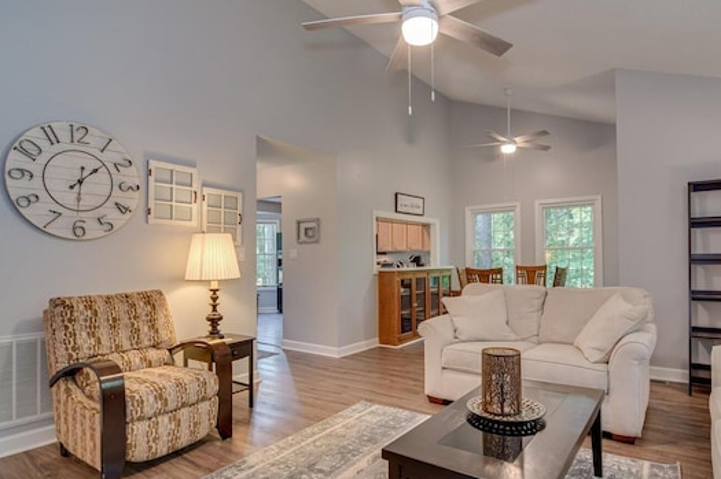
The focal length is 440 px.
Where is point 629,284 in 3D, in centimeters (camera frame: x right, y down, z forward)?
(261, 44, 409)

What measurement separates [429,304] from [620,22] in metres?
4.05

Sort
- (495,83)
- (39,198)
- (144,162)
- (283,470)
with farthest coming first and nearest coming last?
(495,83), (144,162), (39,198), (283,470)

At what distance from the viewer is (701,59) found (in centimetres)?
343

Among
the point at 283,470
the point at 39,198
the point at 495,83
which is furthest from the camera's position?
the point at 495,83

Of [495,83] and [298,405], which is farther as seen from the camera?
[495,83]

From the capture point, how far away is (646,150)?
407cm

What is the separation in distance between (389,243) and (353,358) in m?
1.78

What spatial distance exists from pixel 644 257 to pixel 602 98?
220cm

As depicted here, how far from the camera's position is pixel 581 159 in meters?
6.32

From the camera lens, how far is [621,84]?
13.7 ft

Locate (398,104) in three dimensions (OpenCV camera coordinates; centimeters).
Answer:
(56, -194, 628)

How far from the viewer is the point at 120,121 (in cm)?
333

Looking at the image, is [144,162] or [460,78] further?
[460,78]

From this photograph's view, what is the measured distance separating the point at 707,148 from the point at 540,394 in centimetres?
314

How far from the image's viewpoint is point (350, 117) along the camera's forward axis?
5.45 metres

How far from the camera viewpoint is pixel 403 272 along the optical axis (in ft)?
18.7

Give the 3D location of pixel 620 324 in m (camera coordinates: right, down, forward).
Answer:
(1.72, 0.57, 2.81)

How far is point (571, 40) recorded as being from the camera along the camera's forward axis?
3730 mm

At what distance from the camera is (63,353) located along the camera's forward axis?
266 cm

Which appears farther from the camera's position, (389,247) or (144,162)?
(389,247)

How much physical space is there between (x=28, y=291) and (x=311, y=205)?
3085 mm

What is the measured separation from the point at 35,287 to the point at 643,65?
518 centimetres
